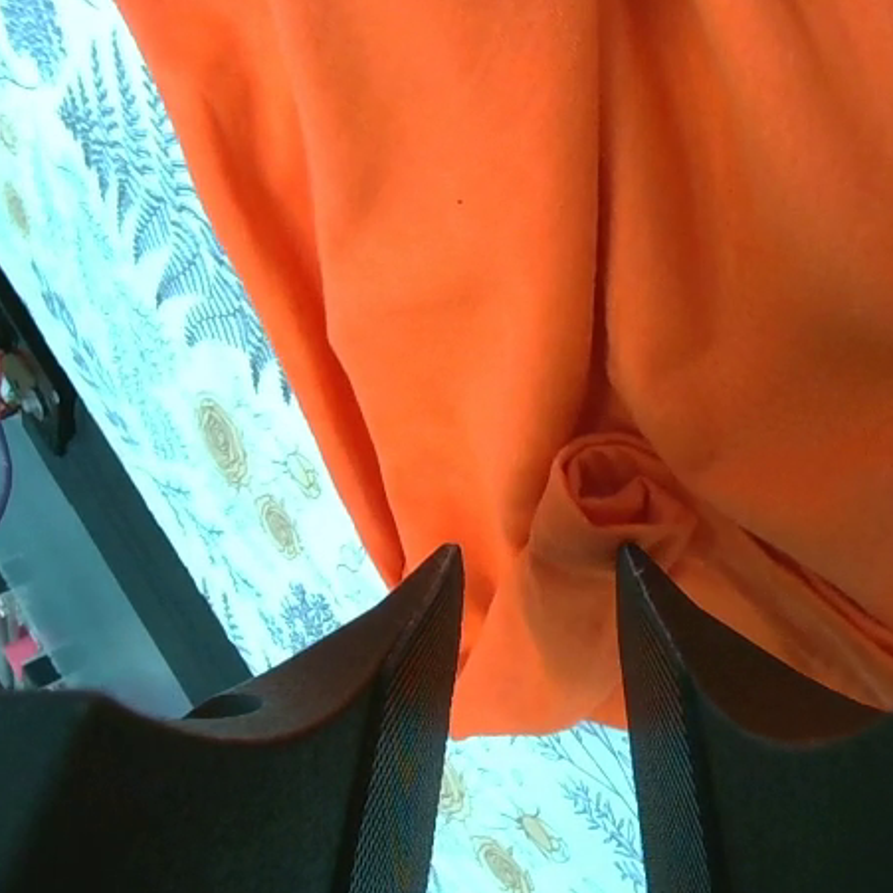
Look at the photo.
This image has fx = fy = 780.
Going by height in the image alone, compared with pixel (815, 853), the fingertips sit higher.
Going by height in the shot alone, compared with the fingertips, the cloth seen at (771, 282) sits higher.
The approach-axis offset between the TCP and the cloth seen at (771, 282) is 0.6in.
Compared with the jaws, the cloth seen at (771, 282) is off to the right.
